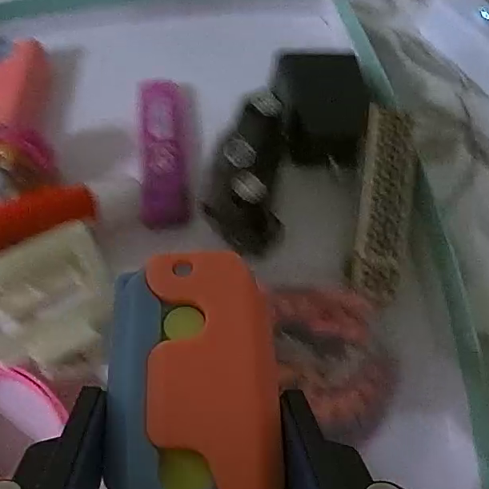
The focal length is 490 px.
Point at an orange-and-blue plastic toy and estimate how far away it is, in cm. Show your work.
Pixel: (194, 388)
Edges: (108, 396), (278, 387)
Size in the image = sqrt((278 - 108)^2 + (396 - 387)^2) = 170 px
True size: about 4.0 cm
Depth = focal length * true size / size in the image = 490 * 4.0 / 170 = 11.5 cm
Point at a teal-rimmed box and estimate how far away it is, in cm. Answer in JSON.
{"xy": [449, 271], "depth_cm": 17.6}
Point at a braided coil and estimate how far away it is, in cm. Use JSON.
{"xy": [330, 348], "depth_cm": 16.1}
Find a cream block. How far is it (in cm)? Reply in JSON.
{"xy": [38, 304], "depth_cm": 17.0}
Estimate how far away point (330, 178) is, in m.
0.220
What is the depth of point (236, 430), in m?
0.103
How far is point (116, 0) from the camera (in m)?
0.255
